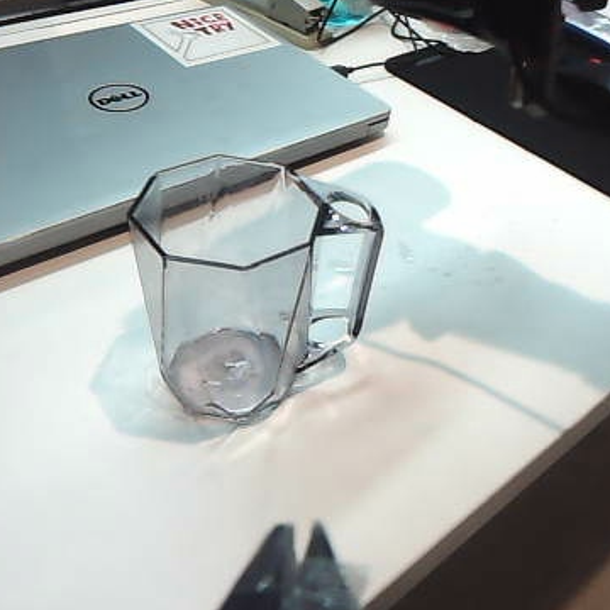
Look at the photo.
Say whether the grey Dell laptop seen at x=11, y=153 is left of the gripper. Return a boolean.
True
Tell me the along-axis distance from the gripper's tips to the grey Dell laptop. No need to be exact. Say it as you would aloud.
Three hundred seventy-four millimetres.
